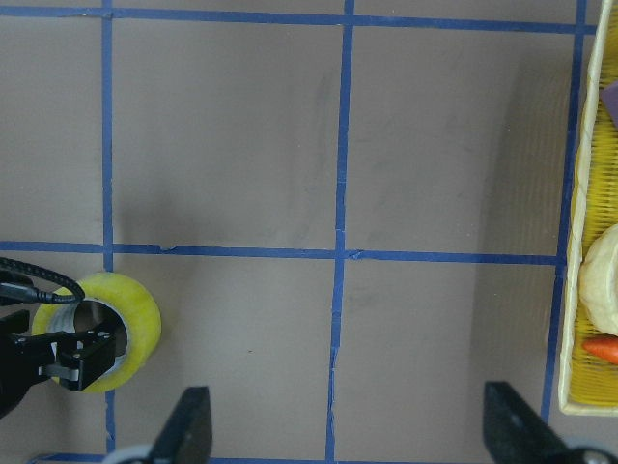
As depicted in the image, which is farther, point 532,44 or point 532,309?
point 532,309

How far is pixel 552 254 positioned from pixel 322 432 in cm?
31.6

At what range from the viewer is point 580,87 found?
45.8 centimetres

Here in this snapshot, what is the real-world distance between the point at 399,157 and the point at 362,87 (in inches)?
3.15

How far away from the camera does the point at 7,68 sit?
451 mm

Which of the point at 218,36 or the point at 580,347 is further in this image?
the point at 580,347

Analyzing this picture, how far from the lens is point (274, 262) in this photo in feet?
1.558

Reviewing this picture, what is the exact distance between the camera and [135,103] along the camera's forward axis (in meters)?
0.456

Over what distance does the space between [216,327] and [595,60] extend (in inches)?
17.55

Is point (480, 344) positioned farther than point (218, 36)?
Yes

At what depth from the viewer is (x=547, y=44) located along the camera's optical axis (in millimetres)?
453

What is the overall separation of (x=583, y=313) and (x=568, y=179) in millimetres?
147

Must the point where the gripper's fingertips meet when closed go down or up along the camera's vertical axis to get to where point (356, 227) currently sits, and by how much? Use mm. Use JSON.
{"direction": "up", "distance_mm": 64}

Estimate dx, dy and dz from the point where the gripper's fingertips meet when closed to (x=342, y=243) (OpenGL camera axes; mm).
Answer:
(22, 48, -313)

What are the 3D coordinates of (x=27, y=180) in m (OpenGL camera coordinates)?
(-0.293, 0.055, -0.463)

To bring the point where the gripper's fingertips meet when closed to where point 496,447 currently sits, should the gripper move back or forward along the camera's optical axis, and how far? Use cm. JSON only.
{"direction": "back", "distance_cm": 2.6}

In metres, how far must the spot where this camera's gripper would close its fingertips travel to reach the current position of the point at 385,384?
0.355

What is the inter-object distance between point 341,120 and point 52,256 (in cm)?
33.5

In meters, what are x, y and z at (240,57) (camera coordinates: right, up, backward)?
(-0.070, 0.177, -0.451)

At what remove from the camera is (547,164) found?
46.6 cm

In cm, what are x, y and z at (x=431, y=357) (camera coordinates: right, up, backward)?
(13.2, -13.5, -48.8)

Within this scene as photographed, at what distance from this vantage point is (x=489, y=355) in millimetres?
488

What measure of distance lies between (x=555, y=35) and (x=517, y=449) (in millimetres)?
462

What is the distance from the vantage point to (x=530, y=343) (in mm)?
487

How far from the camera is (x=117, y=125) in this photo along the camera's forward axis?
18.03 inches
